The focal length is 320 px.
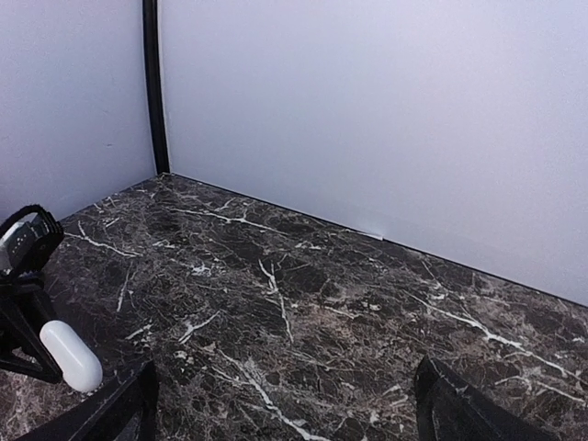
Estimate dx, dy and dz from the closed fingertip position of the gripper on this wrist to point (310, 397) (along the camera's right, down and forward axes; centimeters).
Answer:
(2.5, 13.0, 19.7)

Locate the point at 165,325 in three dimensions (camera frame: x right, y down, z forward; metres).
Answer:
(-0.152, 0.133, 0.367)

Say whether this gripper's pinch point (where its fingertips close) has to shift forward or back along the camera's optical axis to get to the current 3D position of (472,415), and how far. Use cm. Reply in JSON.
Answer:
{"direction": "back", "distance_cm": 3.6}

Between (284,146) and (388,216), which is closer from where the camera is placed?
(388,216)

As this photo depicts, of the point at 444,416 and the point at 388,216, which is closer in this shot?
the point at 444,416

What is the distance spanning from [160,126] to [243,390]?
0.734 meters

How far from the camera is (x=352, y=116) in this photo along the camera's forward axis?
52.4 cm

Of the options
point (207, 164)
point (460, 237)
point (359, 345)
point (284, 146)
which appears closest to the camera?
point (359, 345)

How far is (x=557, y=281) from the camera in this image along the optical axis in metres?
0.414

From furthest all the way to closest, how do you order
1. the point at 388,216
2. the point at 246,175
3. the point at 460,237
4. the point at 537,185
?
the point at 246,175 > the point at 388,216 > the point at 460,237 > the point at 537,185

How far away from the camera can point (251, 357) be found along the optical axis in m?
0.334

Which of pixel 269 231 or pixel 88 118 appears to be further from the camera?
pixel 88 118

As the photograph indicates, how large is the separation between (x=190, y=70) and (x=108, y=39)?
0.234 meters

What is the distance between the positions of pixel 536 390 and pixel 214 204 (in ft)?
2.144

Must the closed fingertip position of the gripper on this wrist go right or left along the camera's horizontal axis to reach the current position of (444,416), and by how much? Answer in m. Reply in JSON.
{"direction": "right", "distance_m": 0.047}

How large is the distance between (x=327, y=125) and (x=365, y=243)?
0.224m

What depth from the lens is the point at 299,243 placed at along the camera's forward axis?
54.0 centimetres

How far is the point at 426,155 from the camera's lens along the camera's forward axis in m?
0.479

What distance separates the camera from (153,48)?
0.698 m

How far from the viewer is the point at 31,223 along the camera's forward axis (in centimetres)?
18.9

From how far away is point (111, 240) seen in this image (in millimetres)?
532

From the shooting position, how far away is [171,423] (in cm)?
25.4

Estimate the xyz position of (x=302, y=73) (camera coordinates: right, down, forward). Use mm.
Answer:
(32, -273, 537)

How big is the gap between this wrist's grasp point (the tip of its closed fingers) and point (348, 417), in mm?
235

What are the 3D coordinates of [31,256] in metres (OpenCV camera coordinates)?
(-0.206, 0.029, 0.197)

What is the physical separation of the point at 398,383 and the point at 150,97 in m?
0.848

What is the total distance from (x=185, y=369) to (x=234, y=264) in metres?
0.201
